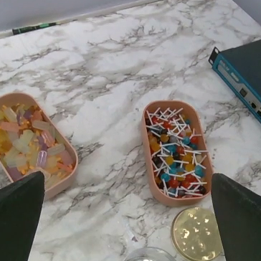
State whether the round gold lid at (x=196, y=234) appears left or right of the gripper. Right.
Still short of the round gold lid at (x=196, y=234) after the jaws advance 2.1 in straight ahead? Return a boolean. True
